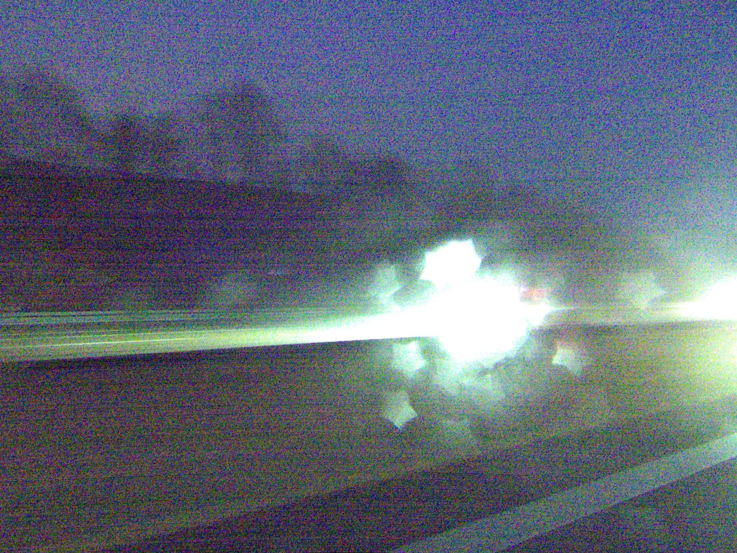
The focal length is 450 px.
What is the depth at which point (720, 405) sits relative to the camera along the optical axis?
5809 mm

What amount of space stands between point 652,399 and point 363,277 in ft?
103

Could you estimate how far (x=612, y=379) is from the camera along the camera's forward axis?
539 cm

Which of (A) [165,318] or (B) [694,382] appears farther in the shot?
(A) [165,318]

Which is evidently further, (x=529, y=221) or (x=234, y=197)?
(x=529, y=221)

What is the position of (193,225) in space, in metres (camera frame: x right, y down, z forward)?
(-14.08, -3.96, 35.93)

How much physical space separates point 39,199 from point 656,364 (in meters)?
37.7

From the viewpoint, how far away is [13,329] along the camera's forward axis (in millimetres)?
20067

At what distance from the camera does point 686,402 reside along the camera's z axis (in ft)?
19.5

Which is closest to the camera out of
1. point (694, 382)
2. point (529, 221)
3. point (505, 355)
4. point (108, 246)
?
point (505, 355)

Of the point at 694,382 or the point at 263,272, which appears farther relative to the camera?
the point at 263,272

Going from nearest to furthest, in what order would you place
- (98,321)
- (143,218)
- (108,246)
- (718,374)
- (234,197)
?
(718,374)
(98,321)
(108,246)
(143,218)
(234,197)

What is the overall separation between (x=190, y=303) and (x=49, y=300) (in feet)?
24.1

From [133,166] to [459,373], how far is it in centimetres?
3974

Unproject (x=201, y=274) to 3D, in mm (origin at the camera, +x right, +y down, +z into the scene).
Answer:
(-11570, -121, 30802)

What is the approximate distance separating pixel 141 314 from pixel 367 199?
3033cm

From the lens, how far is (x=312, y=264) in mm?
37273

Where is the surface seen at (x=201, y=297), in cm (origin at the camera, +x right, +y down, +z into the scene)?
(-1074, 130, 2864)

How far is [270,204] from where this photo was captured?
142 ft

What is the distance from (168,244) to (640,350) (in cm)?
3225

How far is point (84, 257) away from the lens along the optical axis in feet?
92.3

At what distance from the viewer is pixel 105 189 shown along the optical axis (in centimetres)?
3384

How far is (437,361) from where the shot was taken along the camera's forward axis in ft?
13.4
